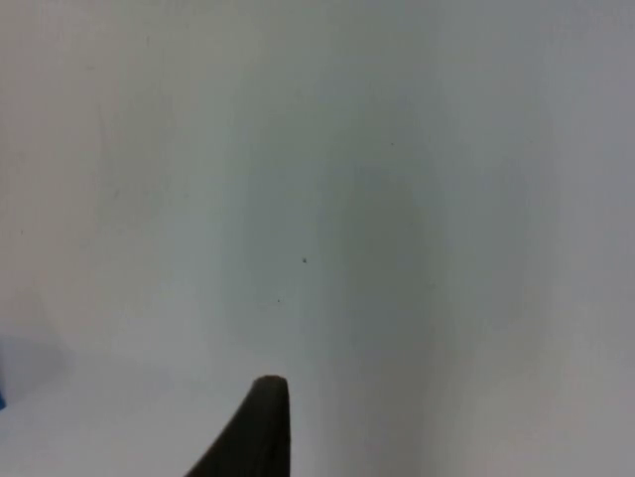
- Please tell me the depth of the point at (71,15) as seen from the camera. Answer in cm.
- 36.0 centimeters
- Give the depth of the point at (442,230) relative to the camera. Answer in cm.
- 34.8 centimeters
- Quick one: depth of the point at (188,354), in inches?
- 13.1 inches
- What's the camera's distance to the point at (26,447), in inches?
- 12.7 inches
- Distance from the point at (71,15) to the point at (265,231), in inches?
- 6.8 inches
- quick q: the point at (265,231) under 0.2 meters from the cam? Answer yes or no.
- no
